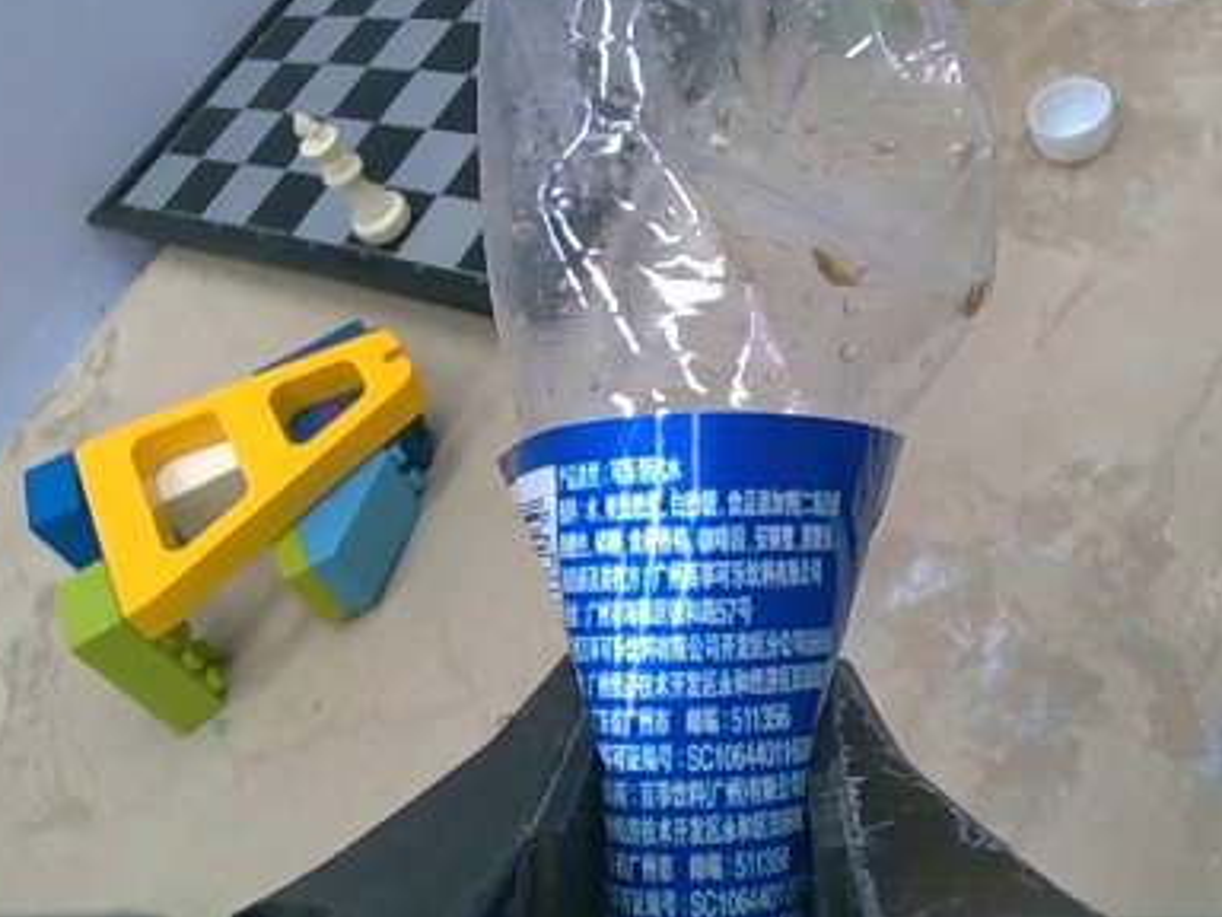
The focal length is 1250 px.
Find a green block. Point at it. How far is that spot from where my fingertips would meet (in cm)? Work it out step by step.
Where the fingertips would meet: pixel (718, 680), depth ≈ 14.8 cm
Green block: pixel (176, 679), depth ≈ 43.4 cm
Ahead = object depth − fingertip depth = 43.4 − 14.8 = 28.6 cm
Right of the fingertips ≈ -20.7 cm
Down from the fingertips ≈ 4.8 cm
Distance = √(ahead² + right² + down²) = √(28.6² + (-20.7)² + 4.8²) = 35.6 cm
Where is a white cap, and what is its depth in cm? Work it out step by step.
Position in the image: (1074, 116)
Edges: (1029, 120), (1115, 120)
Size in pixels = 1115 − 1029 = 86 px
Physical size ≈ 3.1 cm
Depth = focal length × physical size / size in pixels = 1250 × 3.1 / 86 = 45.1 cm
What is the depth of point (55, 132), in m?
0.62
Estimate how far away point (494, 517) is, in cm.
46.1
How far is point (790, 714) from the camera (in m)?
0.10
